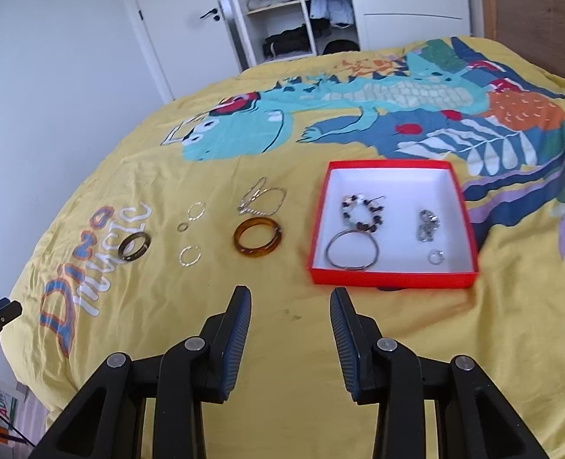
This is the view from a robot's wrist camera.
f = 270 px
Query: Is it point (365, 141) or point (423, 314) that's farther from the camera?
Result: point (365, 141)
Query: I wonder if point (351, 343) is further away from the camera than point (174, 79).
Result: no
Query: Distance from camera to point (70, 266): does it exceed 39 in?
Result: no
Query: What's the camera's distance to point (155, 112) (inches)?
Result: about 47.4 in
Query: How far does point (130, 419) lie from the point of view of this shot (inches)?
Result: about 2.0 in
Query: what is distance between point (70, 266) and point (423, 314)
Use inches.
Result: about 26.8 in
